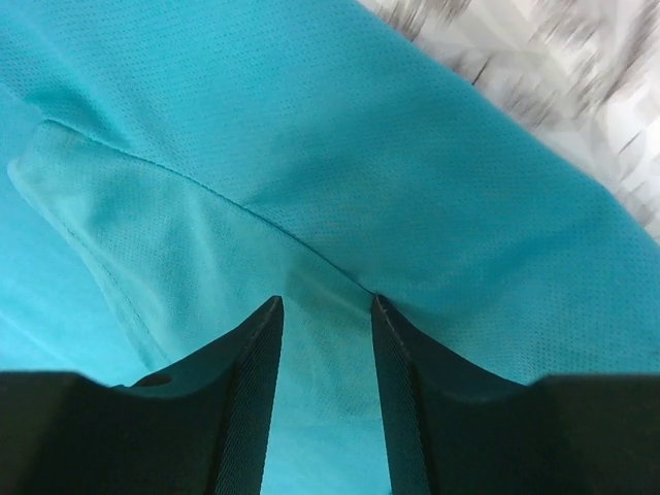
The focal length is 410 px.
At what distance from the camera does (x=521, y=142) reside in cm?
11.2

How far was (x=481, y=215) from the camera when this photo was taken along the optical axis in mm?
124

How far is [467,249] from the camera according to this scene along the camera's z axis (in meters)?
0.13

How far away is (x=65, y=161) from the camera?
0.494 ft

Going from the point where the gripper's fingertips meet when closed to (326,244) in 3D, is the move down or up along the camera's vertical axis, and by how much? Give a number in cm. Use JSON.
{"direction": "up", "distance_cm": 2.2}

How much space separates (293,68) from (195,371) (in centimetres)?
9.0

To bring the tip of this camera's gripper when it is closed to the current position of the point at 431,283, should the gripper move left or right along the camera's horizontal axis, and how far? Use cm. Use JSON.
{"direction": "right", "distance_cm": 3.6}

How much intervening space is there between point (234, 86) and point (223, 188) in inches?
1.36

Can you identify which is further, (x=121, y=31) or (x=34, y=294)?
(x=34, y=294)

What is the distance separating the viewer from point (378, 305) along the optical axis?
13.3cm

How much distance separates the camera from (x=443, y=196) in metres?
0.13

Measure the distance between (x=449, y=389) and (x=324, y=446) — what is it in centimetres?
14.3

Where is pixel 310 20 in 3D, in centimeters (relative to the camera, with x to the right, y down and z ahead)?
(-0.5, -6.5, 11.3)

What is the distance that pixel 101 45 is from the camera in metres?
0.13

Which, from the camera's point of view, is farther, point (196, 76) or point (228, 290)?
point (228, 290)

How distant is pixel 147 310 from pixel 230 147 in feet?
0.28

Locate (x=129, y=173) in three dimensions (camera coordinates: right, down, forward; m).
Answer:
(-0.075, -0.029, 0.151)

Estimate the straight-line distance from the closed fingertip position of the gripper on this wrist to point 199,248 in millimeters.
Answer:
54

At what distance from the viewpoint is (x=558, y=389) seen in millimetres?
33

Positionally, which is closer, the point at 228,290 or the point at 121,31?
the point at 121,31

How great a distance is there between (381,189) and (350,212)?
0.043 feet

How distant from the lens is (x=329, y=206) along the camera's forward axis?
0.448ft

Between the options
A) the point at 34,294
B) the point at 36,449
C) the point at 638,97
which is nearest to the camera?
the point at 36,449

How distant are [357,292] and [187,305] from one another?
0.07 m

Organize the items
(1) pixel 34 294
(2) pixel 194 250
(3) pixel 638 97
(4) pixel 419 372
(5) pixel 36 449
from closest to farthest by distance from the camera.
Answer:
(5) pixel 36 449 < (4) pixel 419 372 < (3) pixel 638 97 < (2) pixel 194 250 < (1) pixel 34 294

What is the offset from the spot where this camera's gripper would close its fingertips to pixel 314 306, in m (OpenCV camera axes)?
(-0.005, 0.002, 0.005)

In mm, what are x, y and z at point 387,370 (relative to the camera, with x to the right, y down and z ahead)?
(15, 31, 106)
